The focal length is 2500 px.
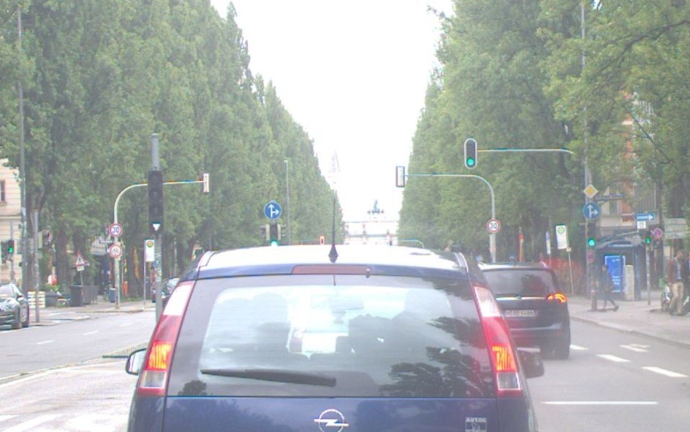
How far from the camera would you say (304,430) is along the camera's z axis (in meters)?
8.99

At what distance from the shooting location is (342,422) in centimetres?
897

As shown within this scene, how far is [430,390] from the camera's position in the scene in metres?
9.15

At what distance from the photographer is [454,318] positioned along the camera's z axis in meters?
9.57

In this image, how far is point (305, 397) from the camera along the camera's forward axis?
29.8 feet

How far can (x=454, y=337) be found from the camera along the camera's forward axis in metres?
9.67

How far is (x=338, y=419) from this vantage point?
8.95 metres
